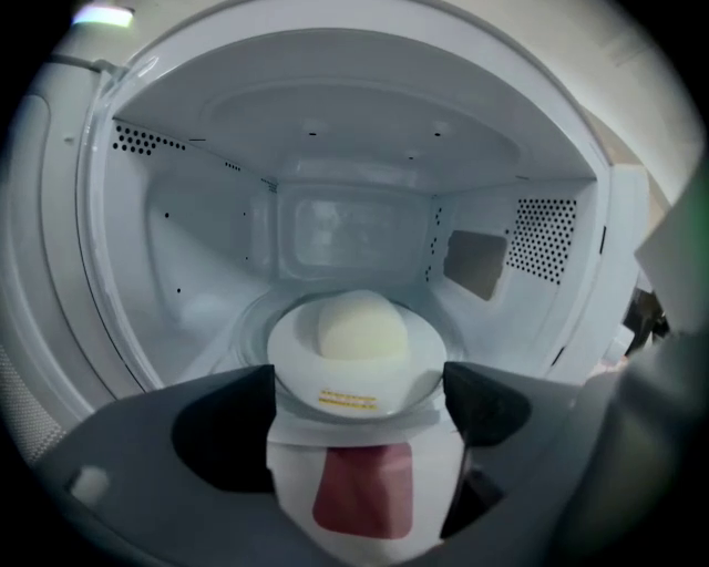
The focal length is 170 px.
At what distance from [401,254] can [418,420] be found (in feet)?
0.886

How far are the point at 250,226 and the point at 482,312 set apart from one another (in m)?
0.328

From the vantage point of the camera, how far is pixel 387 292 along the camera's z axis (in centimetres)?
29.3

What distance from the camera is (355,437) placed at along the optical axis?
9.2 centimetres

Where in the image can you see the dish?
[357,356]

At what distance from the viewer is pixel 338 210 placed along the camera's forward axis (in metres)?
0.281

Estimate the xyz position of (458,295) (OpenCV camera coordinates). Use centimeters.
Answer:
(13.8, 1.7, 20.8)

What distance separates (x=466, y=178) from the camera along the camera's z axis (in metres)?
0.163

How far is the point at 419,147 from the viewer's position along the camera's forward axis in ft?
0.445

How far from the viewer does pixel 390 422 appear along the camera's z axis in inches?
3.86

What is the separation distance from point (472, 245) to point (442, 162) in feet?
0.350

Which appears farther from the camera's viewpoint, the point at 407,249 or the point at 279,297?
the point at 407,249

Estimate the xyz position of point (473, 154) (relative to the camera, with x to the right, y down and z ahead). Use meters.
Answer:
(0.110, -0.122, 0.115)

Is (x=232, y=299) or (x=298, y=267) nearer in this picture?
(x=232, y=299)

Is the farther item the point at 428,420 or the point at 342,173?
the point at 342,173

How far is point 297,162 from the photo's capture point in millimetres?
182

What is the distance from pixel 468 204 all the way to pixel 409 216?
0.376 ft

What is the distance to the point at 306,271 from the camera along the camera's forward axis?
12.40 inches
